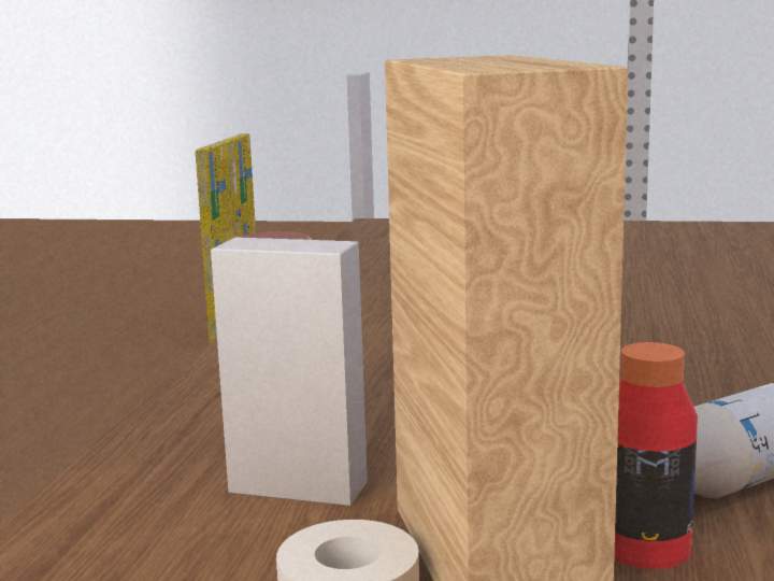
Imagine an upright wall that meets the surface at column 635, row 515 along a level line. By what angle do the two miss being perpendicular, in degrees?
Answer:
90
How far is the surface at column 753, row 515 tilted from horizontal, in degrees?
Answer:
0
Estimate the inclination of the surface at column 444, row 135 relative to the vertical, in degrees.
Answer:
0
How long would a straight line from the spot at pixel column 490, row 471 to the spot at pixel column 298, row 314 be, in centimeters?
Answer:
17.6
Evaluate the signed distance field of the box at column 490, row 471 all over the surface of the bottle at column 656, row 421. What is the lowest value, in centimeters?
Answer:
2.5
